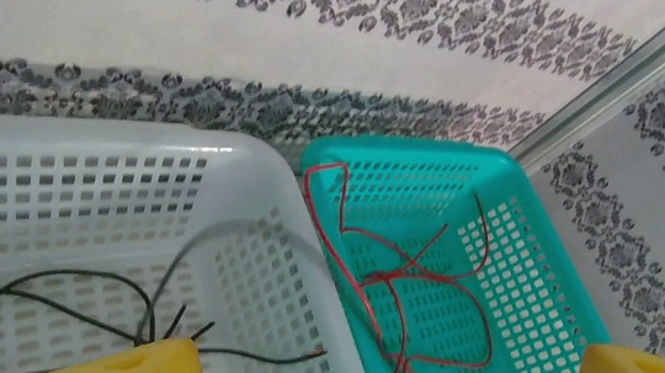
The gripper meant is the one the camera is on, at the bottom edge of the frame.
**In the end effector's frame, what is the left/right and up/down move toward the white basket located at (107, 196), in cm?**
left: 17.3 and down: 6.1

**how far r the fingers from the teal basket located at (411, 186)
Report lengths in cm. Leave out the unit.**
36.9

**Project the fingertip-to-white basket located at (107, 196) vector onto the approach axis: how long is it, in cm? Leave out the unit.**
19.4

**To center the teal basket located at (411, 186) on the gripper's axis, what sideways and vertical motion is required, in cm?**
right: 2.1 and down: 12.6

